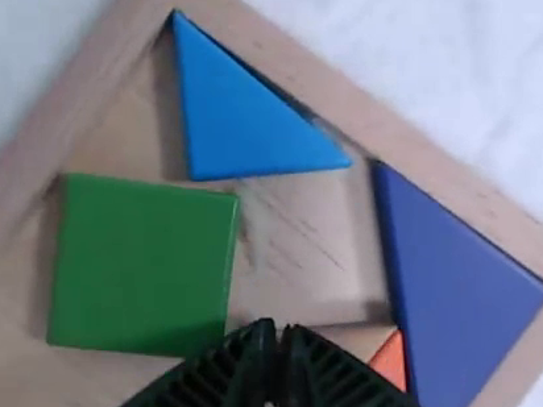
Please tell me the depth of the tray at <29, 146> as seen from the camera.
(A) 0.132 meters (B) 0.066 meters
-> A
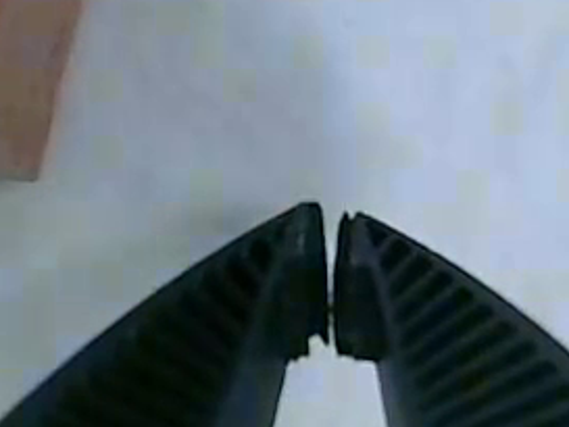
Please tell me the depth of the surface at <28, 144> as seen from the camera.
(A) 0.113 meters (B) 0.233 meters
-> A
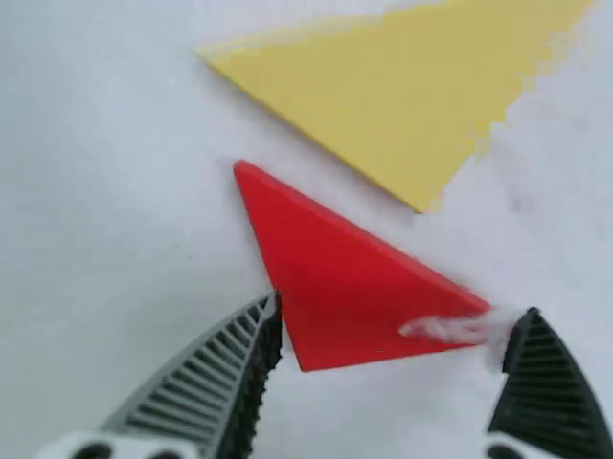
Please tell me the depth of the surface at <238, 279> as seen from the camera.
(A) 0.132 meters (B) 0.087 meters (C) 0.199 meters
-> A
